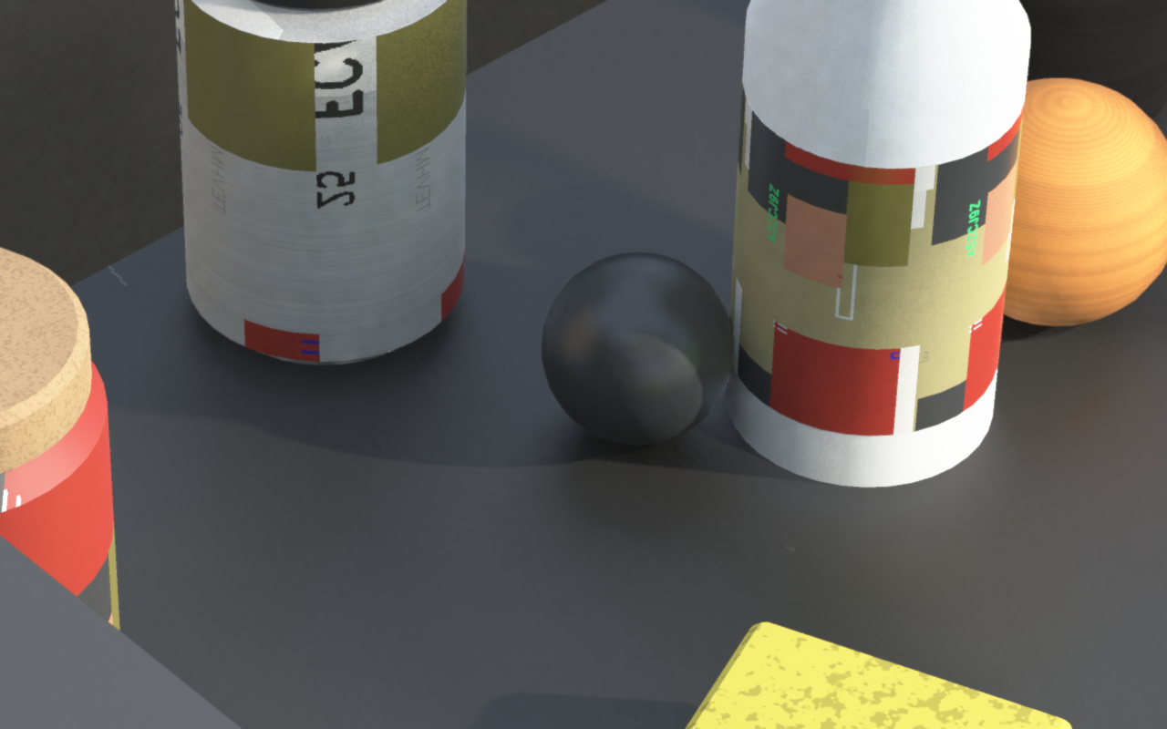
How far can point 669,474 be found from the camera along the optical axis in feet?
3.43

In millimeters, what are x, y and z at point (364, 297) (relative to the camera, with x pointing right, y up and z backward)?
(-49, 15, -1054)

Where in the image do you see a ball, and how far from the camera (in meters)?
(637, 348), 1.024 meters

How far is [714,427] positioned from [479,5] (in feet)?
1.96

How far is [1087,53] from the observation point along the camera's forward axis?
1.12 m

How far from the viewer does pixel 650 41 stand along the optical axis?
117.1cm

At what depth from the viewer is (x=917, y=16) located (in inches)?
38.36

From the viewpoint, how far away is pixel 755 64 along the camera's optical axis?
0.99 m

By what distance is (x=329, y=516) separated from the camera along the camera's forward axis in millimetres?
1032

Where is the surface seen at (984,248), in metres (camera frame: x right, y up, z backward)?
(0.086, 0.025, -1.013)

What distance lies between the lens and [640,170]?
3.709ft

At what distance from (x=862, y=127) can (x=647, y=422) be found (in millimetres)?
91

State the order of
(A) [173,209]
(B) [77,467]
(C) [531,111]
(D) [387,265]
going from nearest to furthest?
(B) [77,467] < (D) [387,265] < (C) [531,111] < (A) [173,209]

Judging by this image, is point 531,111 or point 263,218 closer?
point 263,218

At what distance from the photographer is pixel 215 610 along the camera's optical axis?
3.308 feet

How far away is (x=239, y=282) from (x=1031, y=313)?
179 mm

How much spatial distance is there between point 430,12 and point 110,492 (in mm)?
148

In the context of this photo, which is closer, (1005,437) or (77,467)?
(77,467)
